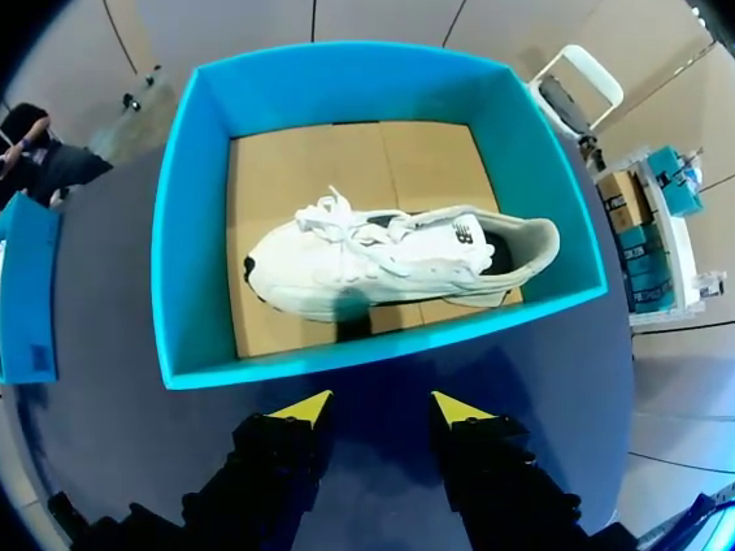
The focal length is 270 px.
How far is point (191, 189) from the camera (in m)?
0.18
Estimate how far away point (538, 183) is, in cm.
26.4
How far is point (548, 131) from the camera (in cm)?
22.1
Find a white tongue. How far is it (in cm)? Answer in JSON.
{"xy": [452, 239], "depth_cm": 21.2}
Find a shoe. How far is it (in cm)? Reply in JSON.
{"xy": [334, 263], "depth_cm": 21.4}
